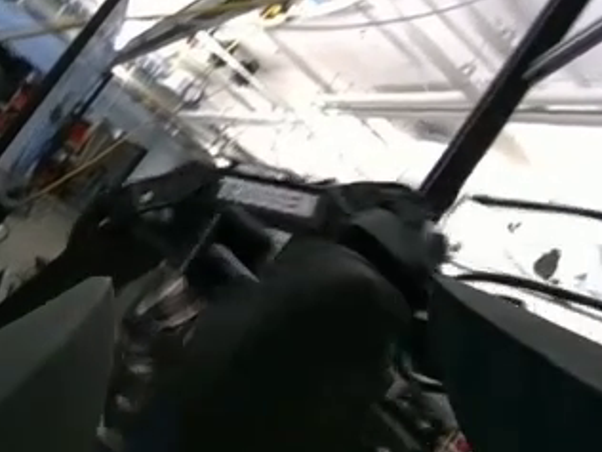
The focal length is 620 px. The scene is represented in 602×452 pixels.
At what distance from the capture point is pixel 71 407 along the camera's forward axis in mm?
81

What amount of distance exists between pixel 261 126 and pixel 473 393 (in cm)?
534.0

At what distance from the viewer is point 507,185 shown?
4450 millimetres

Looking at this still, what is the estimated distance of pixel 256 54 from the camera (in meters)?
5.136

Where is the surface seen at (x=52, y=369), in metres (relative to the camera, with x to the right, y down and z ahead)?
(-0.030, 0.017, 0.073)

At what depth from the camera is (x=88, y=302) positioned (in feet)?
0.296

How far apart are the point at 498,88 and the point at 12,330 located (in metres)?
0.764

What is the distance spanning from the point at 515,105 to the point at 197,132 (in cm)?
463.9

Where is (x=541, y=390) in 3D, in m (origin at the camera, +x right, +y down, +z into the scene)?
(0.029, 0.020, 0.081)

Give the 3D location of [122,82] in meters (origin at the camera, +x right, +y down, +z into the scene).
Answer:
(-1.510, -1.209, 5.023)

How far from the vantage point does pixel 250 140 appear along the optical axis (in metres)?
5.355

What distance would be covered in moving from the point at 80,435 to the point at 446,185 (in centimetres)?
70.4

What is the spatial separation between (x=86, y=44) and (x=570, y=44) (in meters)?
0.653

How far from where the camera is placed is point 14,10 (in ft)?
14.679

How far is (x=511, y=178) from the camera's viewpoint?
14.685 ft

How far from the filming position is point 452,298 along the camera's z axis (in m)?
0.103

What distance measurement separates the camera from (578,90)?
10.929ft
